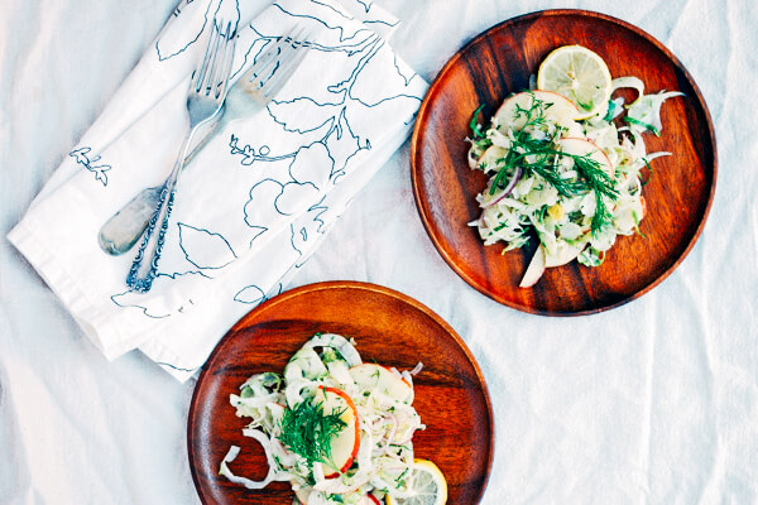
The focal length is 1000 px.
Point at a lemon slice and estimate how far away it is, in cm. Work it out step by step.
Pixel: (576, 78)
Endpoints: (547, 56), (607, 100)
Apparent size = √((607 - 547)² + (100 - 56)²) = 74 px
Physical size ≈ 6.1 cm
Distance = focal length · physical size / apparent size = 1000 · 6.1 / 74 = 82.4 cm
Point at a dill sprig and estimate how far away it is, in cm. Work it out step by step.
Pixel: (553, 163)
Endpoints: (514, 134), (612, 216)
Apparent size = √((612 - 514)² + (216 - 134)²) = 128 px
Physical size ≈ 10.2 cm
Distance = focal length · physical size / apparent size = 1000 · 10.2 / 128 = 79.7 cm
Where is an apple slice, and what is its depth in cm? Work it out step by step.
Pixel: (346, 434)
Endpoints: (335, 388), (346, 470)
Apparent size = √((346 - 335)² + (470 - 388)²) = 83 px
Physical size ≈ 6.5 cm
Distance = focal length · physical size / apparent size = 1000 · 6.5 / 83 = 78.3 cm
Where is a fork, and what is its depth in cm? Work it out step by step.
Pixel: (197, 114)
Endpoints: (137, 291), (230, 23)
Apparent size = √((230 - 137)² + (291 - 23)²) = 284 px
Physical size ≈ 22.4 cm
Distance = focal length · physical size / apparent size = 1000 · 22.4 / 284 = 78.9 cm
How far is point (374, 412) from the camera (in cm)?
79.9
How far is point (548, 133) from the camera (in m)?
0.80
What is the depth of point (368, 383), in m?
0.80
